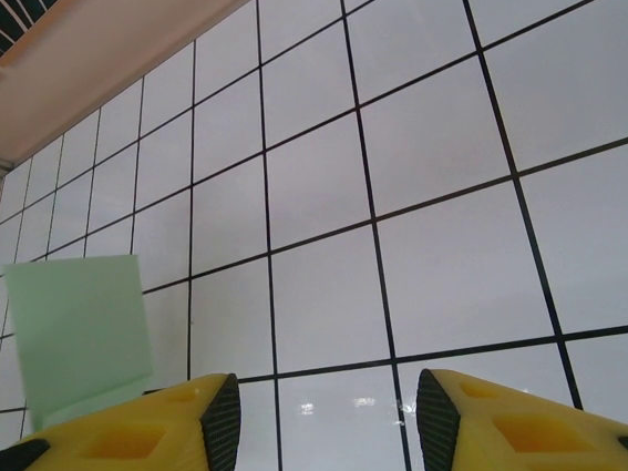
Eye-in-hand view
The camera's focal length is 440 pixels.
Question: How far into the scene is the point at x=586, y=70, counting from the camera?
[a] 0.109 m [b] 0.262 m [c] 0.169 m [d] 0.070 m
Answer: [b] 0.262 m

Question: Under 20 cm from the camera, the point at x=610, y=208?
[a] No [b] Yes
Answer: [a] No

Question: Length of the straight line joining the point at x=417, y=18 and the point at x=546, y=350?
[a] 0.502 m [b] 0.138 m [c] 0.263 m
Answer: [c] 0.263 m

